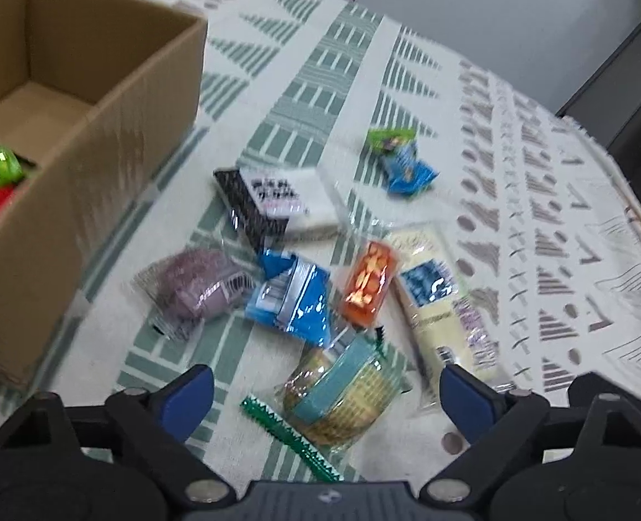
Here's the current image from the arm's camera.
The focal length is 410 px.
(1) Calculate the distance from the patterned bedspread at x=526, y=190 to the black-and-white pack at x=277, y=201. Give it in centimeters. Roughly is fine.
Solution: 30 cm
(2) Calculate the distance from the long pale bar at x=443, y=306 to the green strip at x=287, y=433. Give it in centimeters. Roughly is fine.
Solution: 12 cm
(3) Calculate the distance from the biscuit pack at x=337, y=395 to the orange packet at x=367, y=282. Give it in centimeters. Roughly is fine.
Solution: 7 cm
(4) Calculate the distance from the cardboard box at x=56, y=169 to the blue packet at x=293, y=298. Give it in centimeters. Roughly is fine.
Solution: 12 cm
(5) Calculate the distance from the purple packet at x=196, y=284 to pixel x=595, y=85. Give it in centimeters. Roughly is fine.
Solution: 164 cm
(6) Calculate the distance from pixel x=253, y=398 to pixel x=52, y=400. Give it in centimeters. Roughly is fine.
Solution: 12 cm
